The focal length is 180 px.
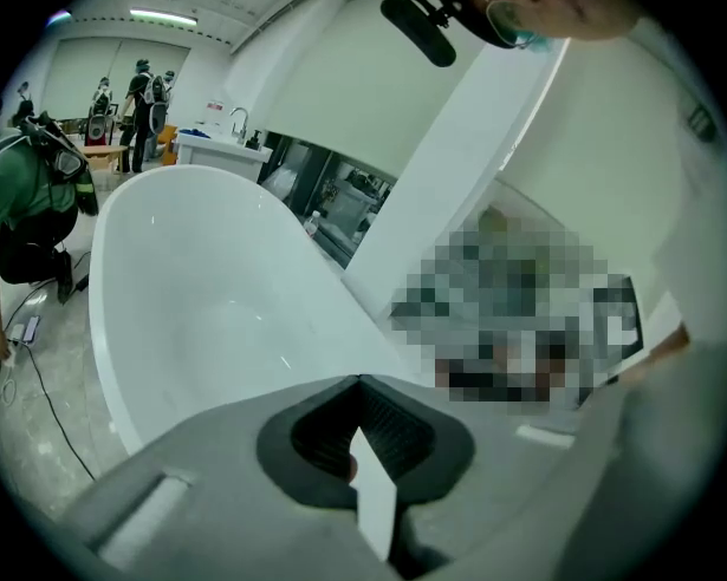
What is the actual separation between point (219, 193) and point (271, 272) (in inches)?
17.39

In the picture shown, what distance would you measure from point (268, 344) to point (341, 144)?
41.10 inches

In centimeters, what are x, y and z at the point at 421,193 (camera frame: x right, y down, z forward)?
(16.9, -28.6, 47.1)

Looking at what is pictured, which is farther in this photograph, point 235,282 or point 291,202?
point 291,202

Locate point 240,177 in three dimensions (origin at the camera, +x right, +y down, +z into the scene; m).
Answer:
(-0.571, -0.531, 0.650)

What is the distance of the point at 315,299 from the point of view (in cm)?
66.4

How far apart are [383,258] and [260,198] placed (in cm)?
65.1

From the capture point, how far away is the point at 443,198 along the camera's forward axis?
1.449 feet

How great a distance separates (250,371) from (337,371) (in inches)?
15.07

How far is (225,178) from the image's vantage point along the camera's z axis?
603 millimetres

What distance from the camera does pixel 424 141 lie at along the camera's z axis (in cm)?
42.6

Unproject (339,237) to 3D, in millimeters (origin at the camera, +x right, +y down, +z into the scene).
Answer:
(-162, -364, 1193)

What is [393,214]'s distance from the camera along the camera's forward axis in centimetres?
53.2

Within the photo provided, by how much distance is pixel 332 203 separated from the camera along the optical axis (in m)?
1.280

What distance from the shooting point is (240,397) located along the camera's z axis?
558mm

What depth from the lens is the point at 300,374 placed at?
0.692 meters

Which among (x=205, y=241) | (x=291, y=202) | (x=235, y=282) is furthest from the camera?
(x=291, y=202)

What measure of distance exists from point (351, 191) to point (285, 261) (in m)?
0.771

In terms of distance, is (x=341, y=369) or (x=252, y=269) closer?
(x=341, y=369)

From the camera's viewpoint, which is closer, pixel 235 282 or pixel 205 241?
pixel 205 241

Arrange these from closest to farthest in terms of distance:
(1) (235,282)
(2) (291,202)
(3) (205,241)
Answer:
(3) (205,241) < (1) (235,282) < (2) (291,202)

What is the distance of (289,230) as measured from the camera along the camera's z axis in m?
0.722

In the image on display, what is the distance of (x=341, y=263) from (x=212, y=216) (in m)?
0.702
